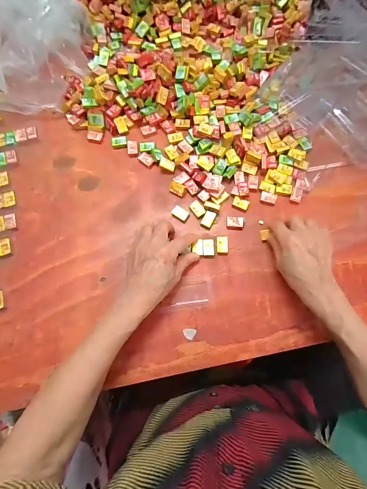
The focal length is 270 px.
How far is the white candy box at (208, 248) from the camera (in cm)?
40.9
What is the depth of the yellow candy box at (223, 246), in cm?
41.0
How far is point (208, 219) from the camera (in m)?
0.417
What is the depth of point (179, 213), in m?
0.418
